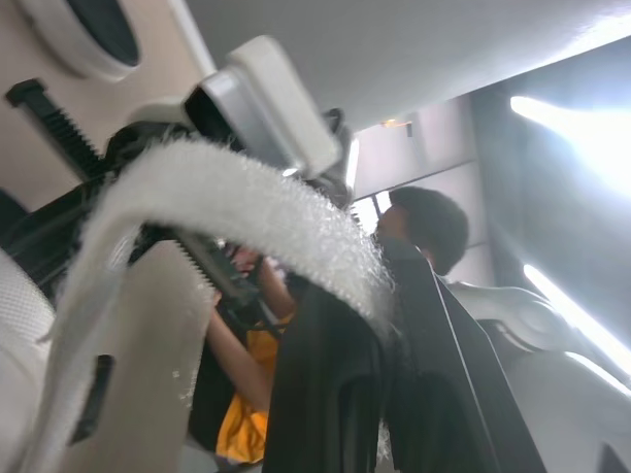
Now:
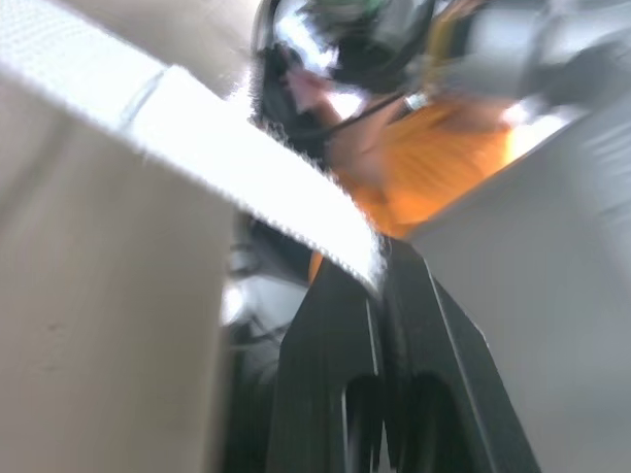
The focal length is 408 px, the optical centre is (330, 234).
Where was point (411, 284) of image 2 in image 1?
on the gripper
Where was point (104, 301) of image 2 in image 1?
out of view
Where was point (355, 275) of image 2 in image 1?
moved
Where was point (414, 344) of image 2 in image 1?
on the gripper
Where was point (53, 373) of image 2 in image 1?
out of view
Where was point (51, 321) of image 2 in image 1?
out of view
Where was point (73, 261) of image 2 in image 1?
out of view
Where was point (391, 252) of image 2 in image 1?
on the gripper
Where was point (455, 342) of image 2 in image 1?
on the gripper
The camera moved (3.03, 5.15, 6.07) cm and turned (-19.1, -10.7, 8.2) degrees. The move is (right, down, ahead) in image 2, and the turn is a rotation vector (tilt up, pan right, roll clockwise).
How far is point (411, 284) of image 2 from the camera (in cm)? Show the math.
In image 1: it moves with the camera, so can't triangulate
Depth ≈ 6.9 cm
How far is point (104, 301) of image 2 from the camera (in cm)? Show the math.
In image 1: out of view, so can't triangulate
Depth ≈ 12.8 cm
